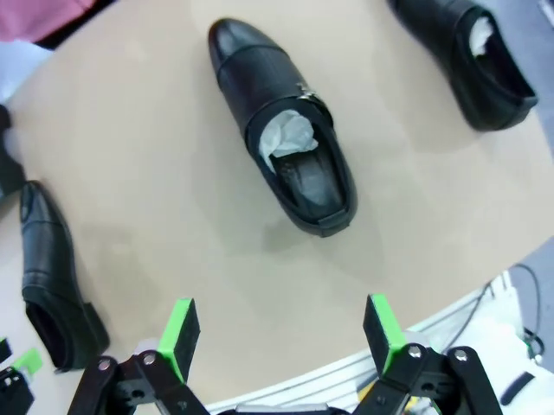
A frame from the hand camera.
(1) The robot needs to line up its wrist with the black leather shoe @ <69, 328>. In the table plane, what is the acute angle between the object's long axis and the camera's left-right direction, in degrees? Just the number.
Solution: 68
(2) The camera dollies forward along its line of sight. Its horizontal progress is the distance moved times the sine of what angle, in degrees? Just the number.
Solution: 5
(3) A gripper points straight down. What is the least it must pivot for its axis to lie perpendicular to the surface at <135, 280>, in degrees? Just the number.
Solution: 0
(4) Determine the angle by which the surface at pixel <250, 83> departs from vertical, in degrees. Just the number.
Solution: 59
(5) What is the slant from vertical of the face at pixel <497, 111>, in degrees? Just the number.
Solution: 12
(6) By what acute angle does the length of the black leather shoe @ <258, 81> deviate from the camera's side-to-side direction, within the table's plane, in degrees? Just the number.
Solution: 61
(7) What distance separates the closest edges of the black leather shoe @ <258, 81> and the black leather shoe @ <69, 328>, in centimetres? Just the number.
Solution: 28
